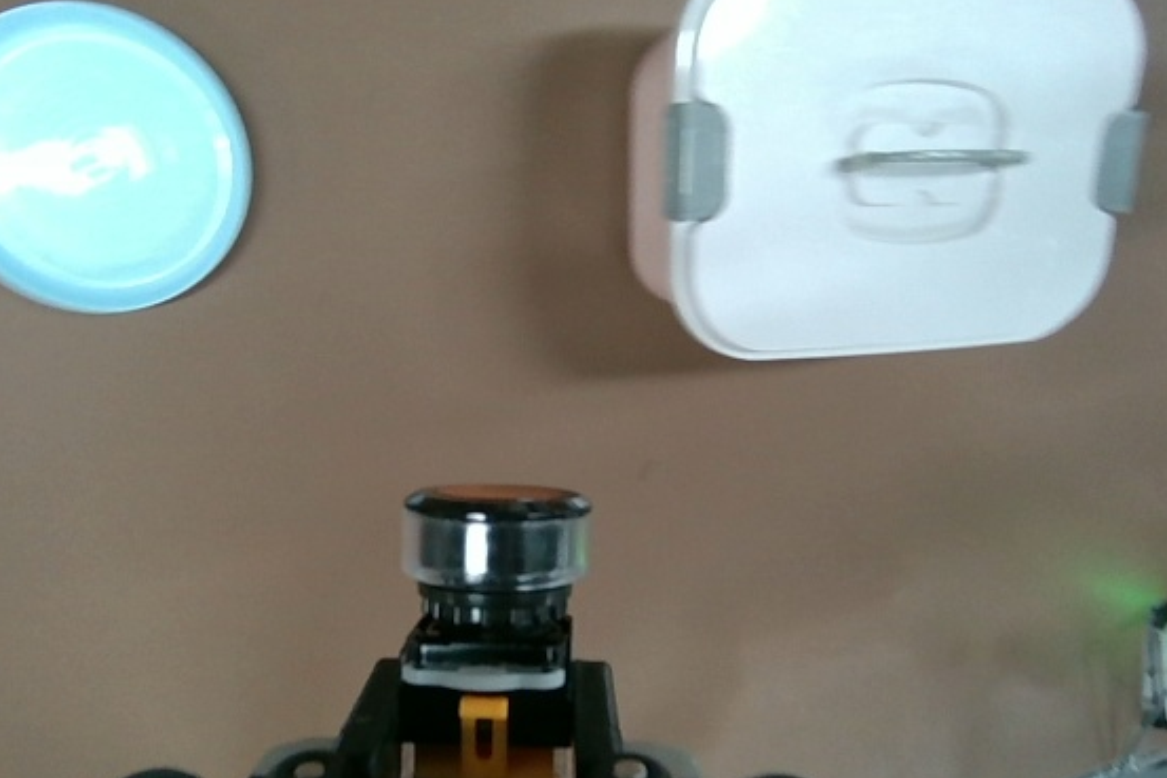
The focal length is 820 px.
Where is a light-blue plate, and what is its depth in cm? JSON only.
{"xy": [81, 144], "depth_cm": 51.6}
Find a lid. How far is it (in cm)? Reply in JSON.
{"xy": [906, 131], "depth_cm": 50.0}
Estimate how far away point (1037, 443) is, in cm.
78.7
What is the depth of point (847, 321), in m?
0.52
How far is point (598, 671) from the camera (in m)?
0.15
